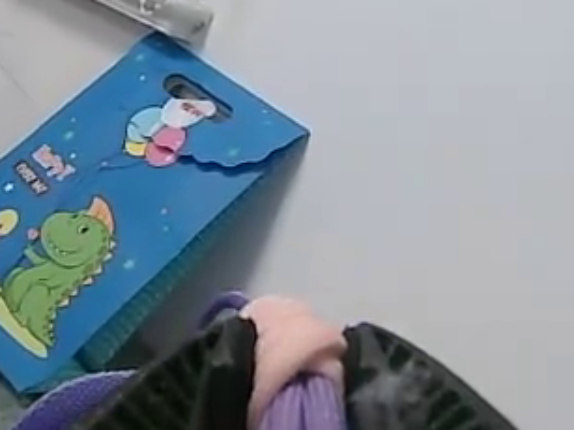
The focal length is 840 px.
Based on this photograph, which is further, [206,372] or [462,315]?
[462,315]

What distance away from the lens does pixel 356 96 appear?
59.3cm

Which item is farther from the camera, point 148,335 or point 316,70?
point 148,335

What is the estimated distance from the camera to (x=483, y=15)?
539 millimetres

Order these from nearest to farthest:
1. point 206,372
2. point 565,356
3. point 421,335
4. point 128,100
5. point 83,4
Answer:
1. point 206,372
2. point 565,356
3. point 421,335
4. point 128,100
5. point 83,4

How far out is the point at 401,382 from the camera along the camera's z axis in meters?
0.110

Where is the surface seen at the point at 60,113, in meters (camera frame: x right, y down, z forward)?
(-0.177, -0.080, 0.676)

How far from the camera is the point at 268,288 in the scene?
0.630m

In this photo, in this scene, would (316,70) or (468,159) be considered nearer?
(468,159)

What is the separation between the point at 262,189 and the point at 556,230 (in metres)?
0.227

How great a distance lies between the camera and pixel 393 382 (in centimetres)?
11.0

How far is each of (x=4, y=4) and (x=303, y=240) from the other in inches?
15.69

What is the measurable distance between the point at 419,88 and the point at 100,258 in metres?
0.249

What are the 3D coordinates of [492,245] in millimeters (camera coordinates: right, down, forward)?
(131, 20, 529)

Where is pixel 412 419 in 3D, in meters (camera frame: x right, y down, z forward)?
(0.015, 0.025, 0.103)

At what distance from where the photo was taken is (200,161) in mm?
615

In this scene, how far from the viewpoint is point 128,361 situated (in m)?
0.657

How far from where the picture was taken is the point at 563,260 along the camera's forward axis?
1.646 ft

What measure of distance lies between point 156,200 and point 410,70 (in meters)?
0.202

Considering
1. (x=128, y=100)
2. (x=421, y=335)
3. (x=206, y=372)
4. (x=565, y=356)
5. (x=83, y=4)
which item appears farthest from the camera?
(x=83, y=4)

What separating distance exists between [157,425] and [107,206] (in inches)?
20.83

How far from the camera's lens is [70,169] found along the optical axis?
2.114 ft

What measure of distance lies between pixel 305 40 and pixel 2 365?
305mm
